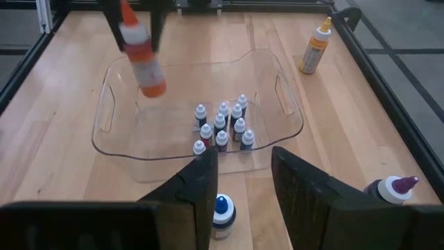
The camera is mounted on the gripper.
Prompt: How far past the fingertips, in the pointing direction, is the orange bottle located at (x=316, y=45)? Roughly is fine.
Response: 37 cm

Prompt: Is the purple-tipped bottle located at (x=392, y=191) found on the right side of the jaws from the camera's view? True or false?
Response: true

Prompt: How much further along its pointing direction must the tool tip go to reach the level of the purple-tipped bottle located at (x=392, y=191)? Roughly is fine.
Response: 11 cm

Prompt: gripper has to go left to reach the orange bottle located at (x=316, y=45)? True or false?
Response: false

